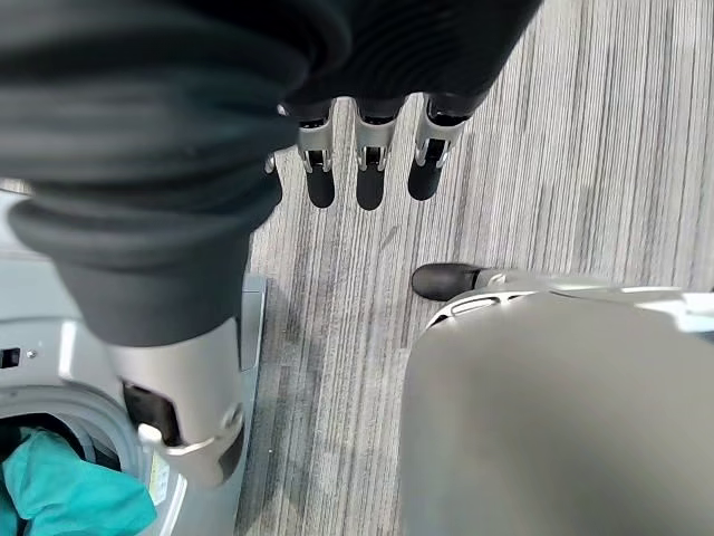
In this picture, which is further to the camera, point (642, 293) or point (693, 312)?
point (642, 293)

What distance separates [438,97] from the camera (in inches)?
4.31

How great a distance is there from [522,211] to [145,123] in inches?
24.17

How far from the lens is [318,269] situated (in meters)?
0.642

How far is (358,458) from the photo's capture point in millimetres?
626

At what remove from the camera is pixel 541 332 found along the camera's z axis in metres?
0.118

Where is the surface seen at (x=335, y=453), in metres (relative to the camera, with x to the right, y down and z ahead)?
(-0.008, 0.305, 0.638)

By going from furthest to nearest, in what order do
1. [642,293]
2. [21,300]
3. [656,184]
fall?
1. [656,184]
2. [21,300]
3. [642,293]

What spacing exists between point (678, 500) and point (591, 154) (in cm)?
62.2

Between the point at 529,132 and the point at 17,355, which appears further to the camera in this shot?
the point at 529,132

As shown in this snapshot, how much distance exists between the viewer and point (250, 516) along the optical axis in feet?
2.259

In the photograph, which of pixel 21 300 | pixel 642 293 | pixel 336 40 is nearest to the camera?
pixel 336 40

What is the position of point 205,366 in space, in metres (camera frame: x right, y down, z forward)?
(-0.026, 0.016, 0.068)

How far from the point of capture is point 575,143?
21.42 inches

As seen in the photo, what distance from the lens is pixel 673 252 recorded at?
514 mm

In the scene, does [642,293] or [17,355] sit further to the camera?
[17,355]

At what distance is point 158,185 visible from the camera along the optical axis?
0.048m

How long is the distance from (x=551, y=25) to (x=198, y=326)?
0.735 m

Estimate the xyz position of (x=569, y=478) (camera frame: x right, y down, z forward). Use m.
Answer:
(0.053, 0.044, 0.081)

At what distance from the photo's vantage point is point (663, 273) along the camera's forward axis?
1.697 ft

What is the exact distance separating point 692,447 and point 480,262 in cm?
53.4

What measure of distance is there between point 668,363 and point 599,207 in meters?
0.568

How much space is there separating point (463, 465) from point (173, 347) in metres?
0.090
